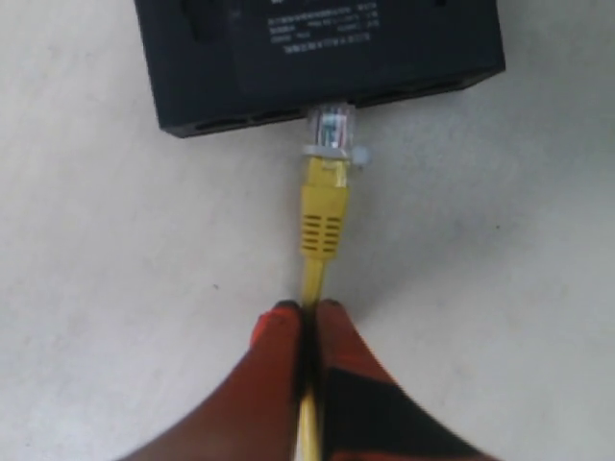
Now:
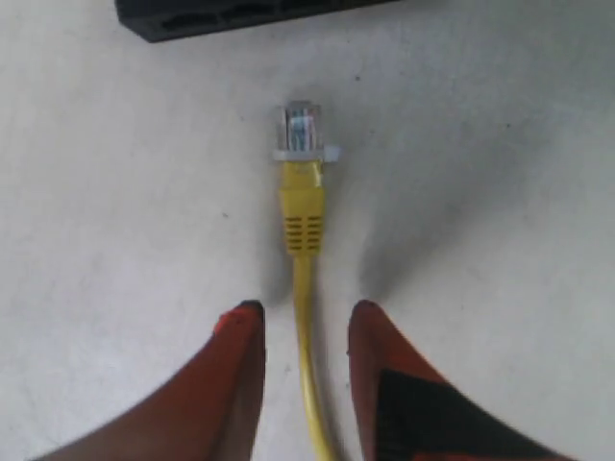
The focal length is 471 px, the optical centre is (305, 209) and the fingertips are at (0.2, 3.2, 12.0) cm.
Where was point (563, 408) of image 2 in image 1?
out of view
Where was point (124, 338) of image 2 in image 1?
[94, 405]
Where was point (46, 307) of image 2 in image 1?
[14, 367]
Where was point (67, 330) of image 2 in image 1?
[32, 393]
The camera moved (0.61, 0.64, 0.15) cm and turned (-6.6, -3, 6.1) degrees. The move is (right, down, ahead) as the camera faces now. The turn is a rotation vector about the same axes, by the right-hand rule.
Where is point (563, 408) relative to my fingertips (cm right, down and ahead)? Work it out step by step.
Match in image 1: out of view, so can't triangulate
Estimated depth ≈ 14.4 cm
Right of the camera = (x - centre x) · depth / focal length = (563 - 305) · 14.4 / 471 = 7.9 cm
Down from the camera = (y - centre y) · depth / focal length = (408 - 209) · 14.4 / 471 = 6.1 cm
Offset = (right, down, depth) - fingertips = (7.9, 6.1, 14.4) - (0.2, 3.2, 12.0) = (7.7, 2.9, 2.4) cm
Would the fingertips close on that exact spot? no
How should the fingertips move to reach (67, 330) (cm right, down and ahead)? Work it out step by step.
Match in image 1: (32, 393)
Lens distortion: small
Corrected for the turn = (32, 393) rotated by (6.6, 3, -6.1) degrees = (91, 353)
Shift in x = 91 - 67 = 24 px
Pixels from centre = 91 - 305 = -214 px
Depth = (focal length · move right - pixels from centre · move ahead) / shift = (471 · 0.61 - (-214) · 0.15) / 24 = (287.31 - (-32.1)) / 24 = 319.41 / 24 = 13.3 cm
Right of the camera = (x - centre x) · depth / focal length = (67 - 305) · 13.3 / 471 = -6.7 cm
Down from the camera = (y - centre y) · depth / focal length = (330 - 209) · 13.3 / 471 = 3.4 cm
Offset = (right, down, depth) - fingertips = (-6.7, 3.4, 13.3) - (0.2, 3.2, 12.0) = (-6.9, 0.2, 1.3) cm
Would the fingertips close on that exact spot? no
